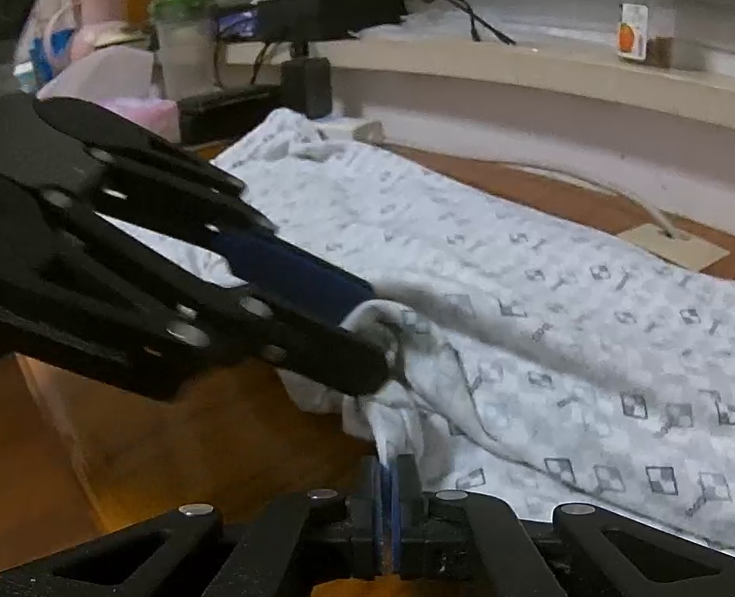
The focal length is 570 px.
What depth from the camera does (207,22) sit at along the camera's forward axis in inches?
29.20

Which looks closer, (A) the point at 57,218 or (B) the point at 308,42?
(A) the point at 57,218

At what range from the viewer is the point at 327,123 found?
1.933 ft

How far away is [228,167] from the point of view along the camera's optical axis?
0.499 m

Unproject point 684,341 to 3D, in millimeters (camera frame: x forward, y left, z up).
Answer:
(246, -149, -19)

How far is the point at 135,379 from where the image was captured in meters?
0.131

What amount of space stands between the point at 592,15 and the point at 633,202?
199 mm

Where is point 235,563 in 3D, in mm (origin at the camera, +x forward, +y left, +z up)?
(73, 18, -36)

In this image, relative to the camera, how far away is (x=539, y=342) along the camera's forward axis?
201 mm

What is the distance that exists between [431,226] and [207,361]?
0.239 m

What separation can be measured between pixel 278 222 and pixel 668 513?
0.968ft

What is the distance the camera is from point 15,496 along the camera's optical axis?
3.766 feet

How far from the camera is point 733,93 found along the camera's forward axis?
310 mm

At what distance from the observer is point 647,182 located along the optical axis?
16.68 inches

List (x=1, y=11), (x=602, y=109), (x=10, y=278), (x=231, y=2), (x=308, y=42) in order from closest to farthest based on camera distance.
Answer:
(x=10, y=278) < (x=1, y=11) < (x=602, y=109) < (x=308, y=42) < (x=231, y=2)

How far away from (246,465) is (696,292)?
237mm

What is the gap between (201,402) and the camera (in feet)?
0.790

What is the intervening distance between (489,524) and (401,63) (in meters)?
0.508

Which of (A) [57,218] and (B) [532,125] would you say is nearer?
(A) [57,218]

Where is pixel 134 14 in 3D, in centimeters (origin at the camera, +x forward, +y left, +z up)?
(108.7, 50.5, 61.7)

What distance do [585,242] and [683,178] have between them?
0.153 meters

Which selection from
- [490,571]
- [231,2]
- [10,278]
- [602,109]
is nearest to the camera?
[490,571]

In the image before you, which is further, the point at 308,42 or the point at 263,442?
the point at 308,42
